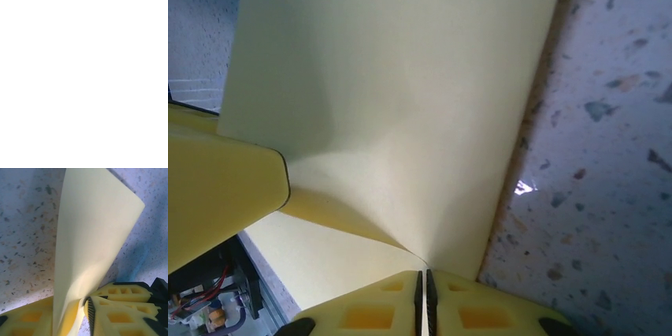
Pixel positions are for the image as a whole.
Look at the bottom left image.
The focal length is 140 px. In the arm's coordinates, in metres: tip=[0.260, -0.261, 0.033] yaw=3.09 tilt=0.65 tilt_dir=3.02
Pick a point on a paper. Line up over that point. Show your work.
Paper: pixel (94, 231)
Going straight down, the gripper lands at: (70, 297)
Gap right in the image ≈ 0.031 m
Gap up in the image ≈ 0.039 m
Image right, in the arm's axes = (cos(yaw), sin(yaw)) = (cos(3.09), sin(3.09)) = (-0.999, 0.052)
Image up, in the arm's axes = (-sin(yaw), cos(yaw)) = (-0.052, -0.999)
Move = gap right * image right + gap up * image up = 0.031 * (-0.999, 0.052) + 0.039 * (-0.052, -0.999) = (-0.033, -0.037) m
Target = tip + move = (0.260, -0.261) + (-0.033, -0.037) = (0.227, -0.298) m
Distance to move = sqrt((-0.033)^2 + (-0.037)^2) = 0.050 m
Lined up already (within 0.02 m)? 0.050 >= 0.02, so no
